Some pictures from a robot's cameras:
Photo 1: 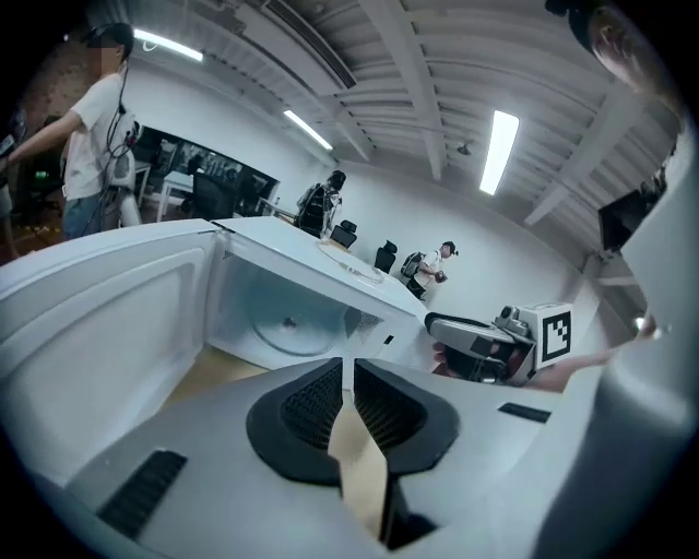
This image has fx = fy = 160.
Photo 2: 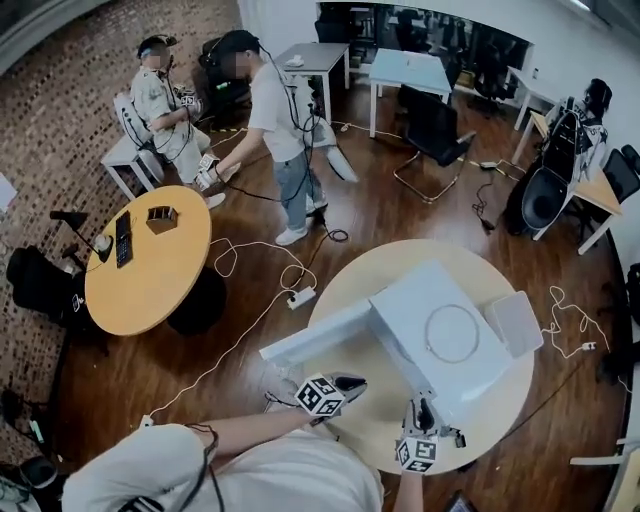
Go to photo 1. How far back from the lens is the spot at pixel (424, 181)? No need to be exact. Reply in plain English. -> In camera coordinates, the spot at pixel (424, 181) has a depth of 9 ft.
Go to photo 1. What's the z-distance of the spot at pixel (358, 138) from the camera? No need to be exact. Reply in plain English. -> From the lens, the spot at pixel (358, 138) is about 9 ft away.
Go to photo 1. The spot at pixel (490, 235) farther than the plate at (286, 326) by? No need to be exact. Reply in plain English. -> Subtracting the depth of the plate at (286, 326) from that of the spot at pixel (490, 235) gives 6 ft.
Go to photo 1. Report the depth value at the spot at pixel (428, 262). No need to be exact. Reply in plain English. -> Seen from the camera, the spot at pixel (428, 262) lies at a depth of 7 ft.
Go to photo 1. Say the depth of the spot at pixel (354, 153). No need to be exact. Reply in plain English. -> The spot at pixel (354, 153) has a depth from the camera of 11 ft.
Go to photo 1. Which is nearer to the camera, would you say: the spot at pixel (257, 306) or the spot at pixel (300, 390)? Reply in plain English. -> Between the spot at pixel (257, 306) and the spot at pixel (300, 390), the one that comes first in depth is the spot at pixel (300, 390).
